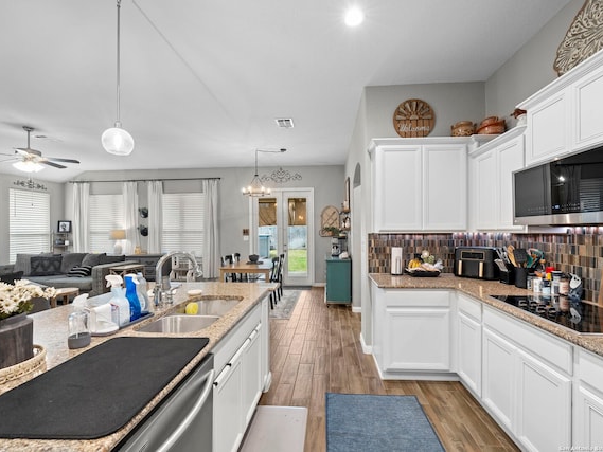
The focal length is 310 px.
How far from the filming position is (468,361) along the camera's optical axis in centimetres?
241

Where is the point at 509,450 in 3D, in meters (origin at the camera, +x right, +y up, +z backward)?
(1.30, -1.40, -1.90)

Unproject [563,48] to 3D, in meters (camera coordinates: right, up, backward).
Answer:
(1.92, 1.30, -2.22)

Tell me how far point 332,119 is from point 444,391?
3.57 meters

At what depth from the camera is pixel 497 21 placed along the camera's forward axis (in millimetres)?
2357

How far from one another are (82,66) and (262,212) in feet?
16.5

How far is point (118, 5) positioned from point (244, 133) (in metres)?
3.08

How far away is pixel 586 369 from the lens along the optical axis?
4.32ft

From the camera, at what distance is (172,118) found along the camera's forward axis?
14.6 ft

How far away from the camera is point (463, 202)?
9.99ft

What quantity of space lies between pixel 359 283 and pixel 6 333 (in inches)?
174

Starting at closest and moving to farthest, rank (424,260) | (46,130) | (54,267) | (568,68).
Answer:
(568,68) < (424,260) < (46,130) < (54,267)

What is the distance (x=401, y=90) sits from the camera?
336cm

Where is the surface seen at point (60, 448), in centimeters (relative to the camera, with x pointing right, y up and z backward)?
(-53, -49, -70)

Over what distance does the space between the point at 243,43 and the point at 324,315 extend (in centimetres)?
386

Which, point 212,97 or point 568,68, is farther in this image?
point 212,97

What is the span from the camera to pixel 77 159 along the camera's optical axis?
6.88 m

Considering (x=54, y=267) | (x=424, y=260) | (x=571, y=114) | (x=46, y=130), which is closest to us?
(x=571, y=114)

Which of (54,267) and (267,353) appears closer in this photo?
(267,353)

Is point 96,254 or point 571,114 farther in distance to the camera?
point 96,254

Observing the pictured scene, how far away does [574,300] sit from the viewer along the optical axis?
1.97m

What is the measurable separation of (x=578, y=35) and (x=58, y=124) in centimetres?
604

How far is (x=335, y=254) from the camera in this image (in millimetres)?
5866
